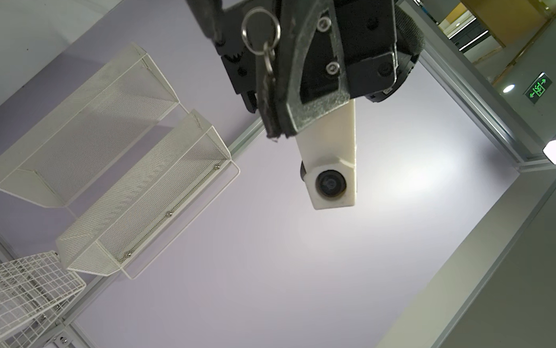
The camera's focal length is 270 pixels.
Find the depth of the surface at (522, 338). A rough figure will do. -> 1226 millimeters.
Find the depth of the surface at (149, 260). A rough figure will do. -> 560 millimeters.
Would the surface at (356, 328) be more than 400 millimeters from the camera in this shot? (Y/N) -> Y.
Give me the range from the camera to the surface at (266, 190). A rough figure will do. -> 625 millimeters.
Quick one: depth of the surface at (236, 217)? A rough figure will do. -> 607 millimeters.
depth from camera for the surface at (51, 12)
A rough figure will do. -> 463 millimeters.
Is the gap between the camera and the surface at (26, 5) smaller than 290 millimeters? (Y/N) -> N.
